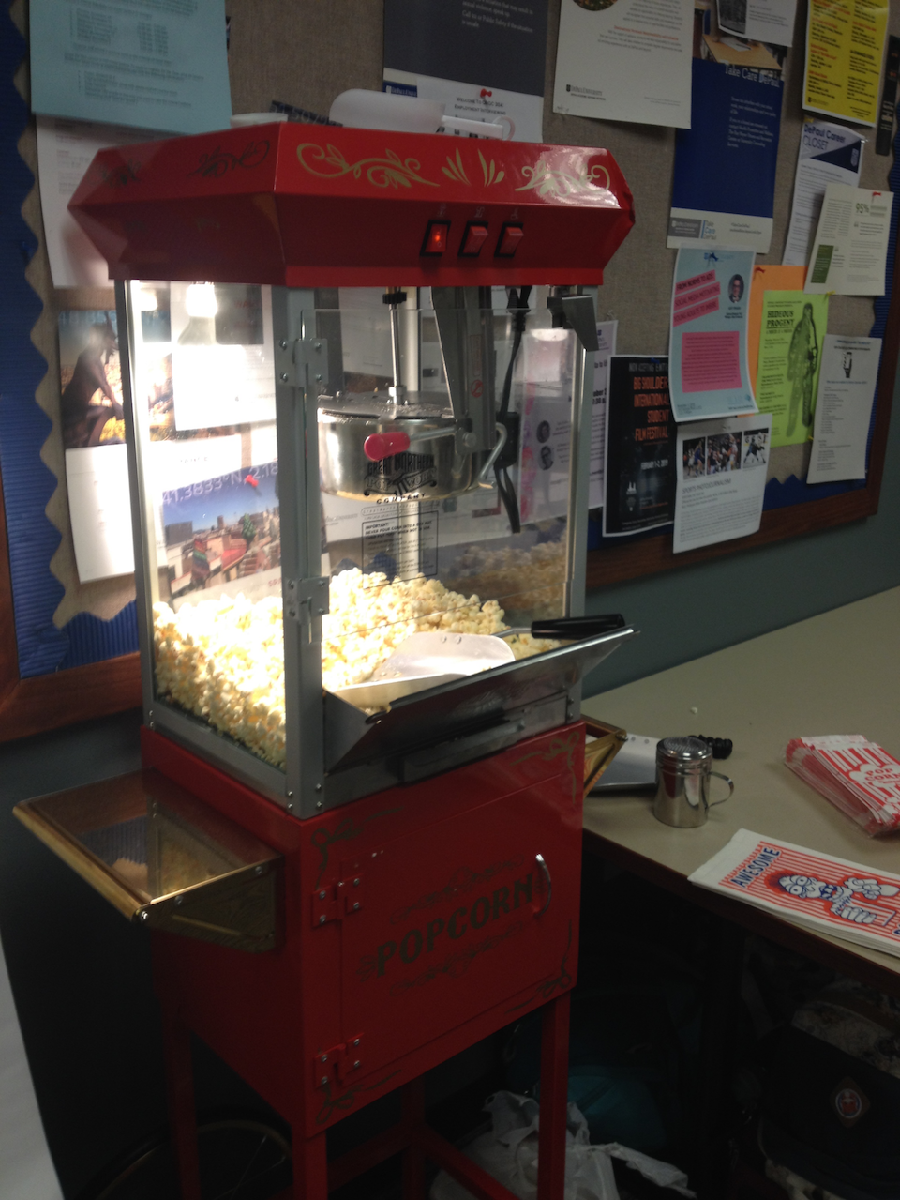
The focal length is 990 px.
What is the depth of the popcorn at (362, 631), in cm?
97.5
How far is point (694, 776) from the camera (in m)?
1.361
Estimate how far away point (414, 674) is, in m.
0.937
